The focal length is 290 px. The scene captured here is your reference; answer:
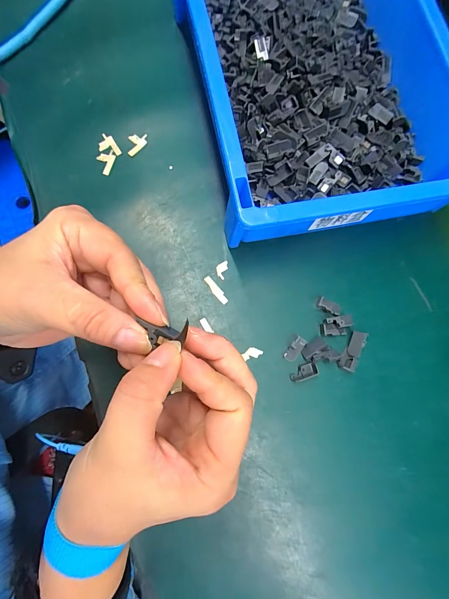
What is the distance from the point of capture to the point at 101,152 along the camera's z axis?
286mm

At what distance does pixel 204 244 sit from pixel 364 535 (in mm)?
268

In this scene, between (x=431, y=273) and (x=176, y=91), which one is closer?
(x=431, y=273)

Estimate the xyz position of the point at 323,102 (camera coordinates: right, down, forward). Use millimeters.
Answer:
(86, -171, 272)

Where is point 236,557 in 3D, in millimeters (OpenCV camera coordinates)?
(9, 197, 209)

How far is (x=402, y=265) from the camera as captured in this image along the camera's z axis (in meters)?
0.274

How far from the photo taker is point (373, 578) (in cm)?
21.1

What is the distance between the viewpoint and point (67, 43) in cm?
31.7

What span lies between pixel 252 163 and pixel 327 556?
317 mm

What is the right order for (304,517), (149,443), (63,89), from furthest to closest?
1. (63,89)
2. (304,517)
3. (149,443)

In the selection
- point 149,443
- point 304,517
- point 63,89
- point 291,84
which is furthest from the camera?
point 63,89

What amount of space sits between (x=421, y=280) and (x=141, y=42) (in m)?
0.379

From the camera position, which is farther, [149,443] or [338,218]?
[338,218]

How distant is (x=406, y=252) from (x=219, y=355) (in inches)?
8.93

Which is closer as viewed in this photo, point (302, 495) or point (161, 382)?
point (161, 382)

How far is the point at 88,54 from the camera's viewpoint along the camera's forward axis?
1.040ft

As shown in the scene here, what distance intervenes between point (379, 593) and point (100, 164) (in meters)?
0.428

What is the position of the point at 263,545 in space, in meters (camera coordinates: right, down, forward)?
(0.029, 0.189, 0.212)

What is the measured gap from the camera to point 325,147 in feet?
0.872

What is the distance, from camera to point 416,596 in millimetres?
210

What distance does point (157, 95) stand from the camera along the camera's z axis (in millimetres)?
311

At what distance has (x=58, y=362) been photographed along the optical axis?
12.94 inches

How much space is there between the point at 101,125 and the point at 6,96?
4.25 inches
